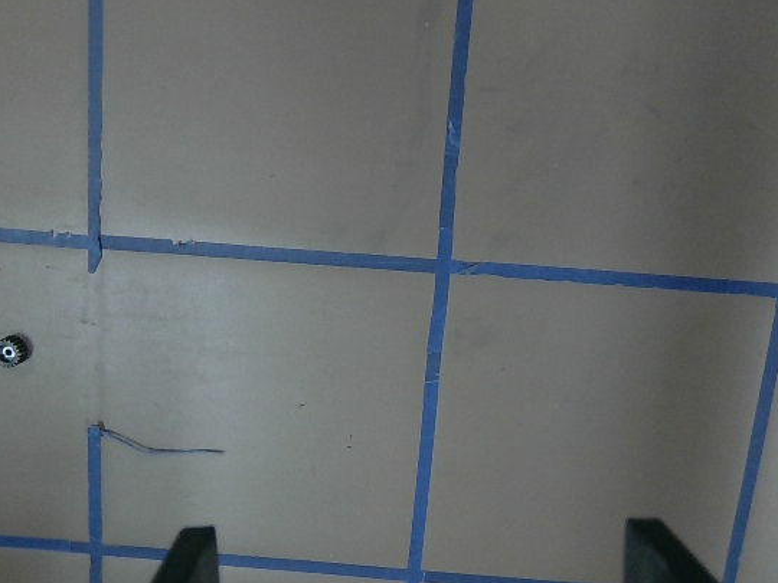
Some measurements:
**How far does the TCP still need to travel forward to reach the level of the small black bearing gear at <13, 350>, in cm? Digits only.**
31.8

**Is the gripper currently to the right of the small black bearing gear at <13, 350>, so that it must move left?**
yes

